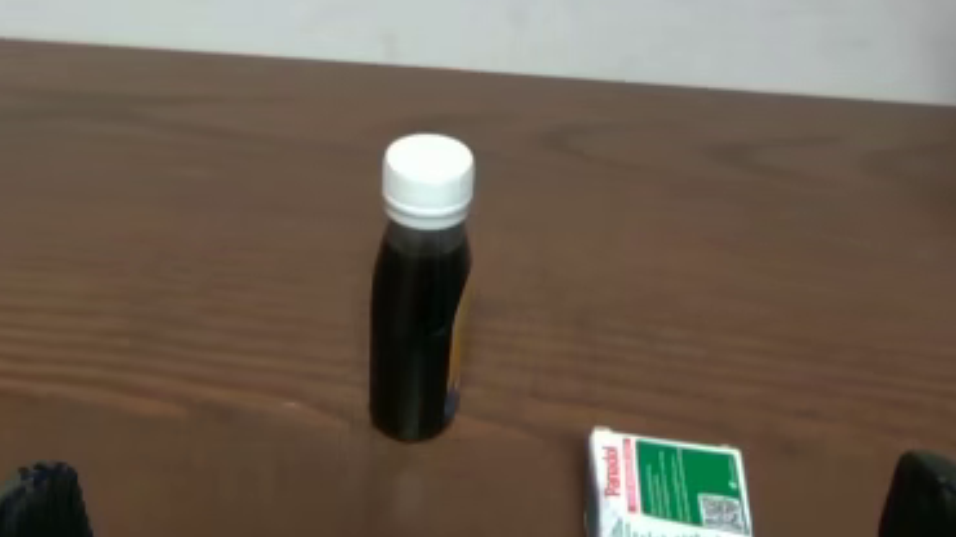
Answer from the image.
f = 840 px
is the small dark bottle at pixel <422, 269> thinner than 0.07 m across yes
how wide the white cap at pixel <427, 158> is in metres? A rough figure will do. 0.03
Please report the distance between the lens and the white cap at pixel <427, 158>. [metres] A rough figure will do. 0.27
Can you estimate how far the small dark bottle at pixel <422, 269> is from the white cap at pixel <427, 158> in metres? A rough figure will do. 0.04
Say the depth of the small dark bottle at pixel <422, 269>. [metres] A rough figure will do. 0.28
